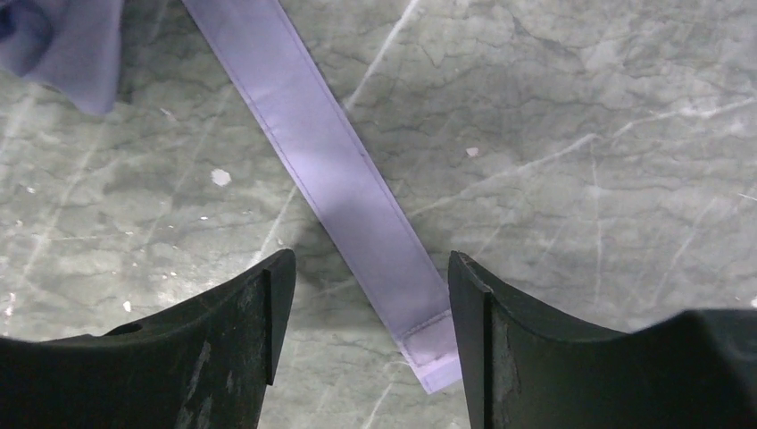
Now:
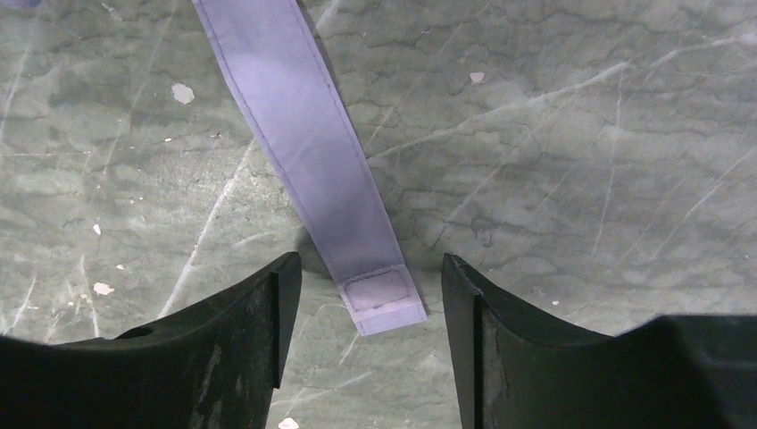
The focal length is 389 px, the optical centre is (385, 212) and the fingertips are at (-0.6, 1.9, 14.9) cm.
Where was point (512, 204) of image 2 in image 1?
[515, 260]
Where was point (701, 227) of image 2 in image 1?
[688, 272]
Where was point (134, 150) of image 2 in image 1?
[172, 229]
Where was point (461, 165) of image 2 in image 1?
[465, 227]
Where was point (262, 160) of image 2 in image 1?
[288, 232]
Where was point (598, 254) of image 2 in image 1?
[600, 303]
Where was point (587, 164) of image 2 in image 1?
[576, 220]
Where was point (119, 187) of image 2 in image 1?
[154, 264]
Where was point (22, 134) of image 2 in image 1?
[73, 220]
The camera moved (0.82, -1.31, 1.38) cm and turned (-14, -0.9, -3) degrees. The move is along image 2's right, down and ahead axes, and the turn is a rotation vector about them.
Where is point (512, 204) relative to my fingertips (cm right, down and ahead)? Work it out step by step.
Same point in image 1: (515, 260)
Lens distortion: small
Without the rotation = (515, 260) rotated by (14, 0.9, 3) degrees = (521, 171)
Parallax in y = 171 - 204 = -33 px
Pixels from centre = 171 - 212 = -41 px
Depth = (focal length * move down - pixels from centre * move ahead) / parallax = (389 * (-1.31) - (-41) * 1.38) / (-33) = (-509.59 - (-56.58)) / (-33) = -453.01 / (-33) = 13.7 cm
Right of the camera = (x - centre x) * depth / focal length = (512 - 385) * 13.7 / 389 = 4.5 cm
Down from the camera = (y - centre y) * depth / focal length = (204 - 212) * 13.7 / 389 = -0.3 cm
Offset = (right, down, depth) - fingertips = (4.5, -0.3, 13.7) - (-0.6, 1.9, 14.9) = (5.1, -2.2, -1.2) cm
Is that point where the fingertips would close? no
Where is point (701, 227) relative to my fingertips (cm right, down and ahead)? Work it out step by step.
Same point in image 1: (688, 272)
Lens distortion: small
Without the rotation = (688, 272) rotated by (14, 0.9, 3) degrees = (693, 193)
Parallax in y = 193 - 227 = -34 px
Pixels from centre = 193 - 212 = -19 px
Depth = (focal length * move down - pixels from centre * move ahead) / parallax = (389 * (-1.31) - (-19) * 1.38) / (-34) = (-509.59 - (-26.22)) / (-34) = -483.37 / (-34) = 14.2 cm
Right of the camera ≈ 11.7 cm
Down from the camera ≈ 0.5 cm
Offset = (right, down, depth) - fingertips = (11.7, 0.5, 14.2) - (-0.6, 1.9, 14.9) = (12.3, -1.4, -0.7) cm
Is that point where the fingertips would close? no
